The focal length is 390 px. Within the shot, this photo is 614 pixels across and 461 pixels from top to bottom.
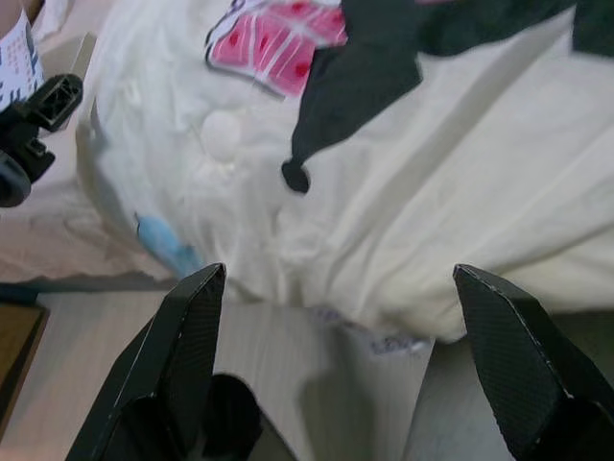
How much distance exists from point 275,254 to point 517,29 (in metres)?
0.158

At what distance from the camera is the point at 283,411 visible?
66.0 cm

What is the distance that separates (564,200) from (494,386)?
0.253ft

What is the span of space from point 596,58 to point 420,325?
0.117 m

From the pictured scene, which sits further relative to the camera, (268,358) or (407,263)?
(268,358)

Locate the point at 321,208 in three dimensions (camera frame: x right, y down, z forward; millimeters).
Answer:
(6, -8, 183)

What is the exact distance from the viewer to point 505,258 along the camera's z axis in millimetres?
143

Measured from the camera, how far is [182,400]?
74mm

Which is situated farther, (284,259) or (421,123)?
(284,259)

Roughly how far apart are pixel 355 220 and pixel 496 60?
0.082m

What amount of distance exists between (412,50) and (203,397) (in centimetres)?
15.7

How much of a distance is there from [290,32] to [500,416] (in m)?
0.201

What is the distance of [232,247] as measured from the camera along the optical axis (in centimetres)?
26.4

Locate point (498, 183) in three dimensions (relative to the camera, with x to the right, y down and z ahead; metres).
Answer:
(0.069, -0.015, 0.143)

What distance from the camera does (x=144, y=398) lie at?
6.4cm

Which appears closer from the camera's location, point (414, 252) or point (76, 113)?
point (414, 252)

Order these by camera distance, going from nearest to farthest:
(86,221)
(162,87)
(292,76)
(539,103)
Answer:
(539,103)
(292,76)
(162,87)
(86,221)

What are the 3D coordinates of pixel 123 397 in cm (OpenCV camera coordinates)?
(-3.1, 2.9, 6.4)

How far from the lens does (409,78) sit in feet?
0.547

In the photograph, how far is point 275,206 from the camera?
21.0 cm

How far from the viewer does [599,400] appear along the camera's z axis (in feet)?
0.209

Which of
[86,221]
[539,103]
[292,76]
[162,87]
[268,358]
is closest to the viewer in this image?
[539,103]

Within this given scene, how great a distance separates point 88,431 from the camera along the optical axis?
0.198ft
